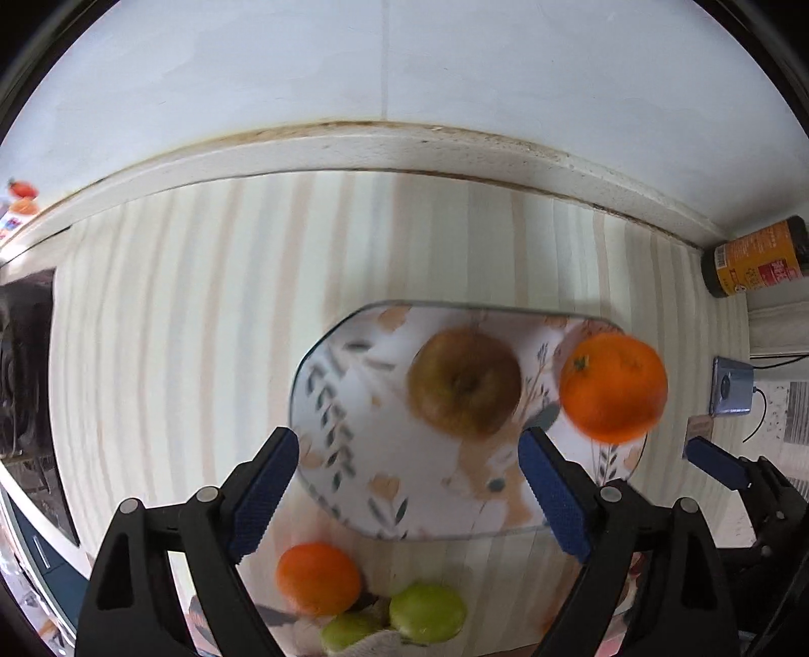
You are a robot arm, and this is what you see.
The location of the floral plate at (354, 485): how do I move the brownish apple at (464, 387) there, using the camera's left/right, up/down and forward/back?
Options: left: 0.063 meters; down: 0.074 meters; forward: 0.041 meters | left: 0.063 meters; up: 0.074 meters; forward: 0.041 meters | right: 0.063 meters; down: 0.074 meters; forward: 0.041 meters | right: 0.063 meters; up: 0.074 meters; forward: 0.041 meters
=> left: 0.063 meters; down: 0.074 meters; forward: 0.041 meters
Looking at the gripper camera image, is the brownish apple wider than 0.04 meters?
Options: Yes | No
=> Yes
